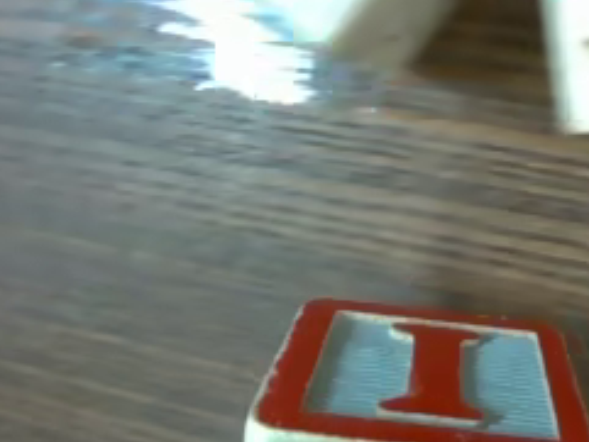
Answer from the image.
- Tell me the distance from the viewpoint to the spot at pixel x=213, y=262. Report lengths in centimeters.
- The distance from the camera to the spot at pixel x=213, y=262 is 12.3cm.
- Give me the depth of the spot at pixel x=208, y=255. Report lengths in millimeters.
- The spot at pixel x=208, y=255 has a depth from the camera of 124mm.
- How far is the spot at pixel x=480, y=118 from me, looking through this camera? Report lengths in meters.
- The spot at pixel x=480, y=118 has a depth from the camera of 0.104m.
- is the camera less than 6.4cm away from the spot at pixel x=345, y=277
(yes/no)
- no
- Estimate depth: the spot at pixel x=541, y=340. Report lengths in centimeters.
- Relative to the camera, the spot at pixel x=541, y=340 sits at a depth of 8.7cm.
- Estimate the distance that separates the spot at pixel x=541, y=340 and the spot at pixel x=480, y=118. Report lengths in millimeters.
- The distance separating the spot at pixel x=541, y=340 and the spot at pixel x=480, y=118 is roughly 32mm.
